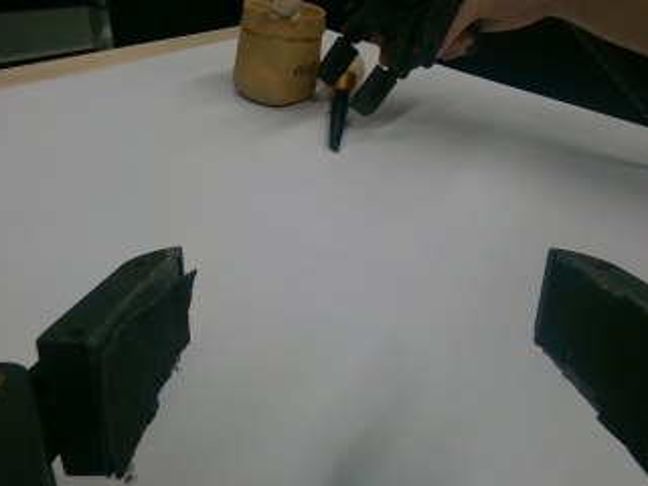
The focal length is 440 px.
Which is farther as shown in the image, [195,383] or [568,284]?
[195,383]

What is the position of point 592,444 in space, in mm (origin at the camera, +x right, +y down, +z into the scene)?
(117, 88, 189)

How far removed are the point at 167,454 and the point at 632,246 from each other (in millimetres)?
331

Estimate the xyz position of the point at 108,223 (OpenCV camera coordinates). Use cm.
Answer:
(-12.3, -1.1, 25.0)

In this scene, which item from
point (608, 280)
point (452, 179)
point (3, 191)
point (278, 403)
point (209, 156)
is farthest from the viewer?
point (452, 179)

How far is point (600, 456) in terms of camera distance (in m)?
0.186

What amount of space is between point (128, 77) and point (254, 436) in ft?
1.198

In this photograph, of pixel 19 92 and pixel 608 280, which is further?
pixel 19 92

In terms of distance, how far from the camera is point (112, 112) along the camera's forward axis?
1.156ft

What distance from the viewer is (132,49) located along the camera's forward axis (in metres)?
0.460

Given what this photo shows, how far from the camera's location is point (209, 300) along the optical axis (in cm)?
21.8

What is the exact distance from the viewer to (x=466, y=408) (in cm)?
19.4

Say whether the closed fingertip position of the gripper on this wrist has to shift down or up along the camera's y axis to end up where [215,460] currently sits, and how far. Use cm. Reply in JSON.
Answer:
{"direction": "down", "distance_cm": 7.3}

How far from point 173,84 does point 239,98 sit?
6.5cm

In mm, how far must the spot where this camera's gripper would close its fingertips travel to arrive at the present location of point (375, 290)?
131

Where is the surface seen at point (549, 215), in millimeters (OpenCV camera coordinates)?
(171, -21, 332)

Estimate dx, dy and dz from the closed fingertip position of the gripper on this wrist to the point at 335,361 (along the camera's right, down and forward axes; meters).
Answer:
(-0.004, 0.047, 0.089)

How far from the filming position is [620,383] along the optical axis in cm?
7.3

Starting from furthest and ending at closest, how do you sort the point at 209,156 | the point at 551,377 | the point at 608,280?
the point at 209,156, the point at 551,377, the point at 608,280

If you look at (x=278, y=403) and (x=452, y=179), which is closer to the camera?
(x=278, y=403)

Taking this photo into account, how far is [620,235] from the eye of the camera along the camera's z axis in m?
0.324

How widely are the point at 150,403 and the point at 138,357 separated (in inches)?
0.44

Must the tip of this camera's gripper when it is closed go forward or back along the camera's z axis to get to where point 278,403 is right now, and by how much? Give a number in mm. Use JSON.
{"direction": "forward", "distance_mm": 68}

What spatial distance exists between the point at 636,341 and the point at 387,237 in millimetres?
211

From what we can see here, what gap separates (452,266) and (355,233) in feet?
0.206

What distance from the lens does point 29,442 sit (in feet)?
0.165

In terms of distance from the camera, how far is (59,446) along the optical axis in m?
0.066
